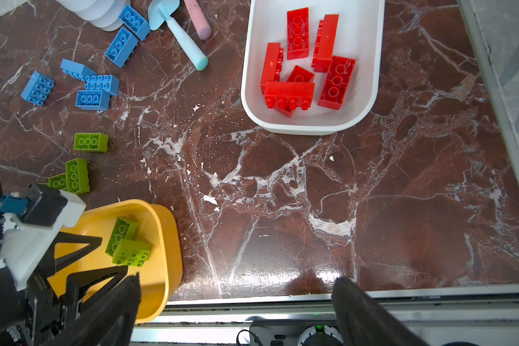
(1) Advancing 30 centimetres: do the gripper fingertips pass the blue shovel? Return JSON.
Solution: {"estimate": false}
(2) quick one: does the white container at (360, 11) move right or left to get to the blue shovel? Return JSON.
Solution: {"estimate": "left"}
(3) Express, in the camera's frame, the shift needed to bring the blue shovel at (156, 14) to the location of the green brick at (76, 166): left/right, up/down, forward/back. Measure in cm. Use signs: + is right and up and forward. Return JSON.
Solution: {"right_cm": -17.1, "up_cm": -26.4, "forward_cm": 2.8}
